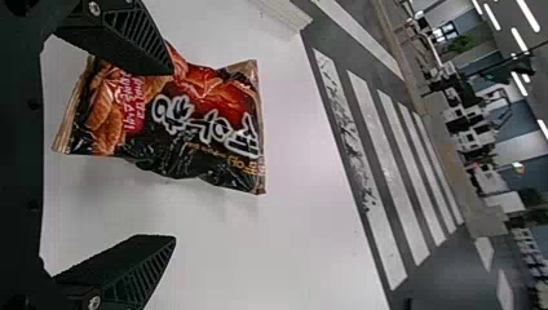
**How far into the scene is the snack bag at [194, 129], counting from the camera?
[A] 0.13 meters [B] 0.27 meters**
B

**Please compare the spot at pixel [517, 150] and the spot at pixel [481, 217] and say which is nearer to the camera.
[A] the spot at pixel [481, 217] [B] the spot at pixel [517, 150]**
A

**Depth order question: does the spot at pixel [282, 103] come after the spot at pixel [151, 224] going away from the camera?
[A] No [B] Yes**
B

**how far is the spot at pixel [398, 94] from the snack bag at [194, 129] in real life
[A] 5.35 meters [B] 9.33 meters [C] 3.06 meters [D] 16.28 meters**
A

